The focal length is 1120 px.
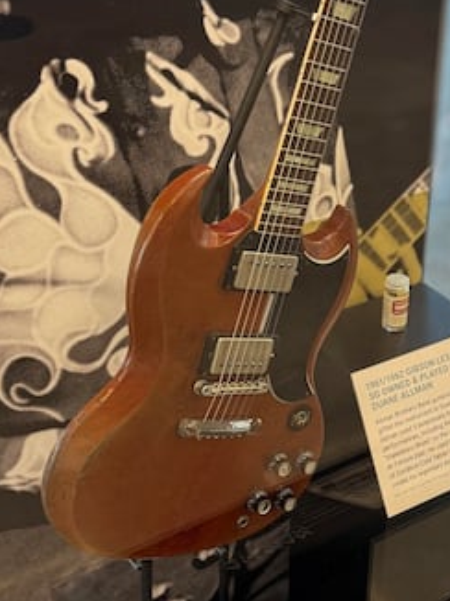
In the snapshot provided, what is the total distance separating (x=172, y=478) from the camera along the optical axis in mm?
1012

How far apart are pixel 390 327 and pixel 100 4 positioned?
48 centimetres

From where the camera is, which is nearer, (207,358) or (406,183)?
(207,358)

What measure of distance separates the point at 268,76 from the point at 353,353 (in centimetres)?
31

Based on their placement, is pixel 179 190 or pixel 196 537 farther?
pixel 196 537

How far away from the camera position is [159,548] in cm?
106

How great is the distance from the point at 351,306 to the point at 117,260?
1.09 ft

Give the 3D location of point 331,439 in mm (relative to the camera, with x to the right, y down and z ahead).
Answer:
(107, 140, 1121)

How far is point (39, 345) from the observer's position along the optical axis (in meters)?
1.05

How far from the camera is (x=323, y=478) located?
1.13 m

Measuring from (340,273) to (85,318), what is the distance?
245 millimetres

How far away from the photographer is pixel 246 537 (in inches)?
44.6

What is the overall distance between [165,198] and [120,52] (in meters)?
0.16

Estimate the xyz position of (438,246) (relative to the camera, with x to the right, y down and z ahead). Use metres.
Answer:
(0.52, -0.13, 2.72)

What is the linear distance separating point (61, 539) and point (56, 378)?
0.57ft

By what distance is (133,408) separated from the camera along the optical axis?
95 cm

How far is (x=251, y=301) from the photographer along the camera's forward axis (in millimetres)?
966

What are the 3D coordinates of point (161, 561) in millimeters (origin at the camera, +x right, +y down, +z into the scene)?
(-73, 303, 1316)

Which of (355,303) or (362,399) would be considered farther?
(355,303)

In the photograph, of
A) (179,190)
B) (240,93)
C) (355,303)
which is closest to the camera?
(179,190)

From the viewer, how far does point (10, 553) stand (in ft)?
3.69

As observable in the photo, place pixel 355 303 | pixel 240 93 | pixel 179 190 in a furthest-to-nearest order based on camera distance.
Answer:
pixel 355 303
pixel 240 93
pixel 179 190

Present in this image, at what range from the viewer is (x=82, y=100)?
0.96 meters
